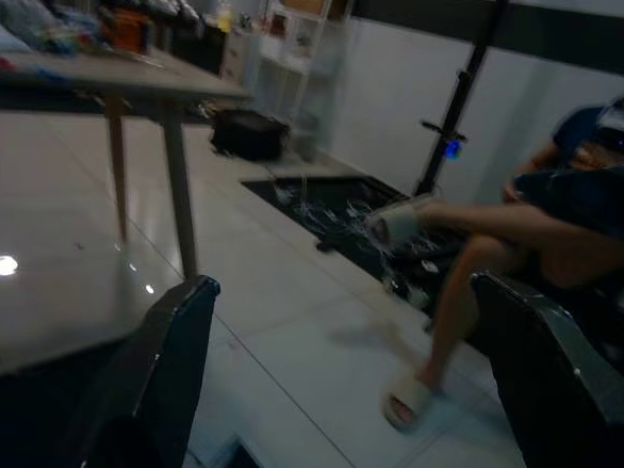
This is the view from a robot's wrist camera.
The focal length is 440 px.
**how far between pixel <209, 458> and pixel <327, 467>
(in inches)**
about 10in

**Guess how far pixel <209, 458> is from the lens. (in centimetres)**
about 91cm

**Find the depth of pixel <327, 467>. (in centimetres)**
about 98cm

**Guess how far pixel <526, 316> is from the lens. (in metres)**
about 0.09m

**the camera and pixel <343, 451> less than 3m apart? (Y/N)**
Y

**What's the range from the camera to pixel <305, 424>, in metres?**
about 1.07m

